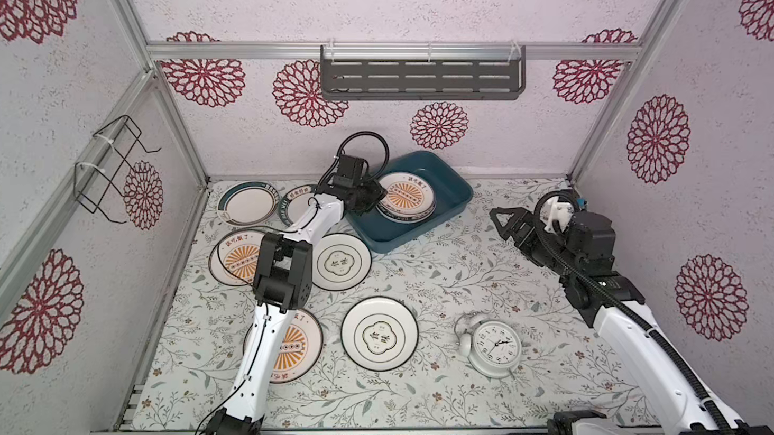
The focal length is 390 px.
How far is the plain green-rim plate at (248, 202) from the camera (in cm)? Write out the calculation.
Opposite edges: (218, 202), (279, 202)
Actual size ≈ 18.1 cm
Size in the image = 279 - 218 = 61 px
Distance = focal length × actual size / size in the image = 390 × 18.1 / 61 = 115.7 cm
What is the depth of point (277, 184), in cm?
123.4
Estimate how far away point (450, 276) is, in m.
1.022
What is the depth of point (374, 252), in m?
1.047
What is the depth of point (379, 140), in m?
0.951
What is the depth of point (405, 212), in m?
1.103
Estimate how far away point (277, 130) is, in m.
1.152
